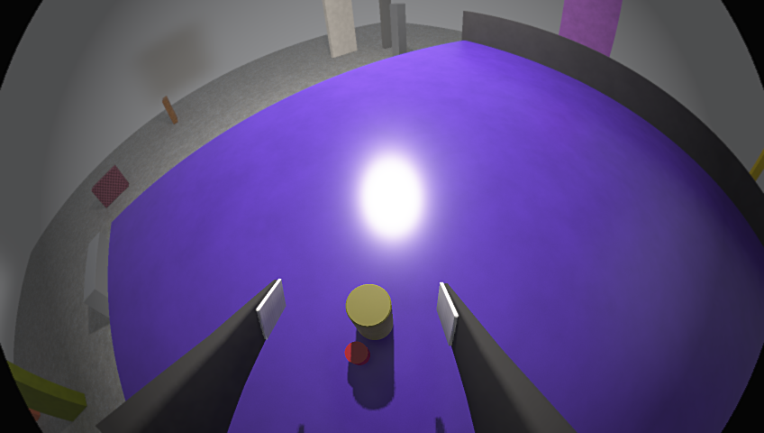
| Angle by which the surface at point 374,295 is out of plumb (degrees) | 90 |
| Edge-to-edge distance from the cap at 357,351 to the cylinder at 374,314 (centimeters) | 0.6 |
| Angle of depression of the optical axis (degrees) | 51 |
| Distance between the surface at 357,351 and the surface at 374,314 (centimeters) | 3.8 |
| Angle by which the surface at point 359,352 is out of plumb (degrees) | 90 |
